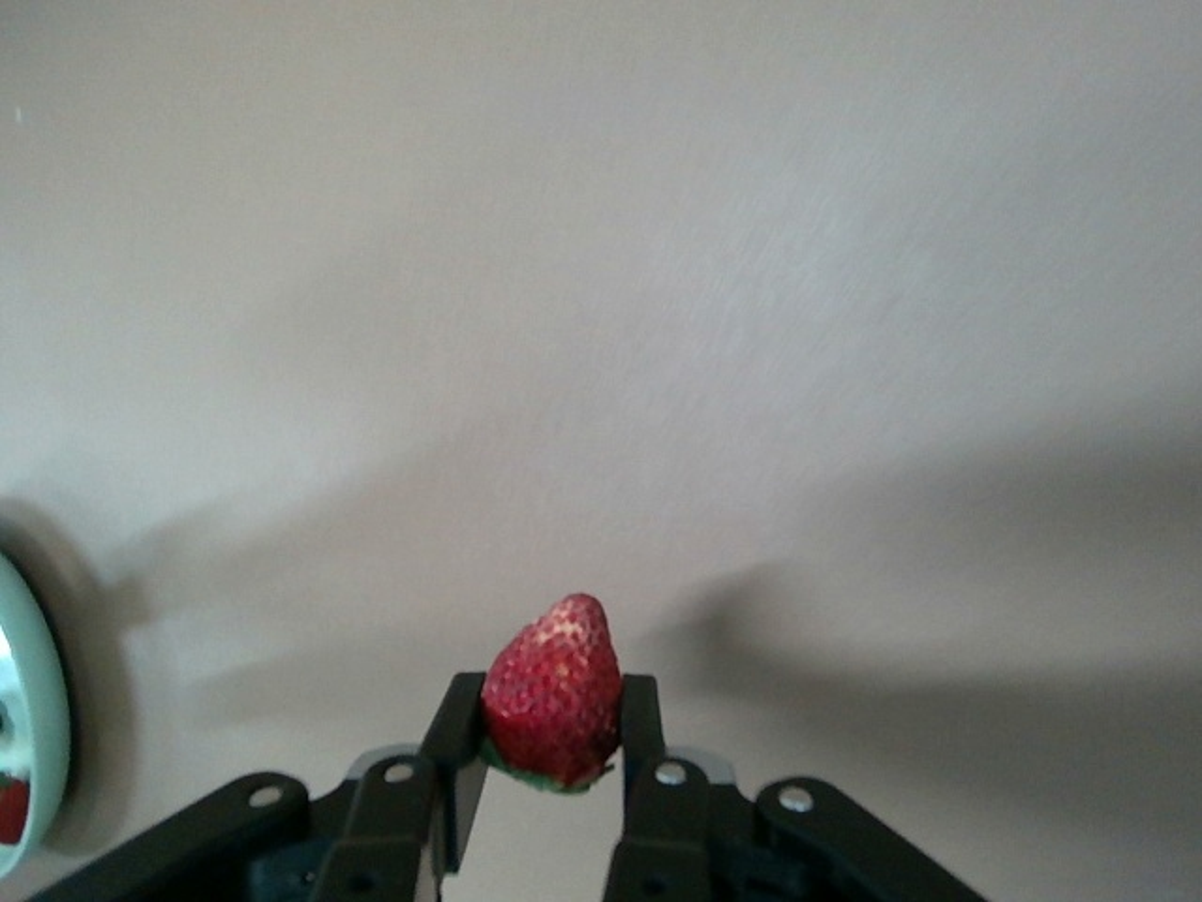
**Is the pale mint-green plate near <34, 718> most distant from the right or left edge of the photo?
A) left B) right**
B

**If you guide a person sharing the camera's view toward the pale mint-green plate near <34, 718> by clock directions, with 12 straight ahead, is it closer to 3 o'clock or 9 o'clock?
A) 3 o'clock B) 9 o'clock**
B

